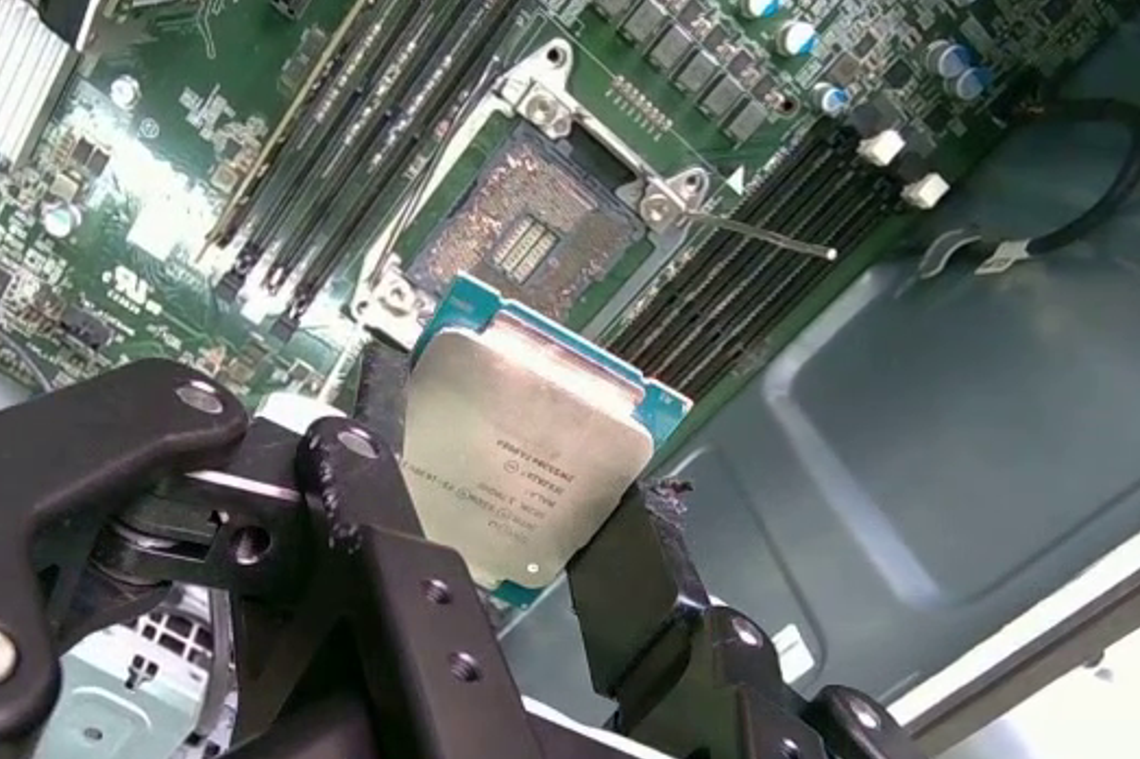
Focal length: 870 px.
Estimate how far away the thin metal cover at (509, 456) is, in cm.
15.6
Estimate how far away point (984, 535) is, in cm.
19.2
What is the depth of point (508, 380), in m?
0.14
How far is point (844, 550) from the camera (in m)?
0.22
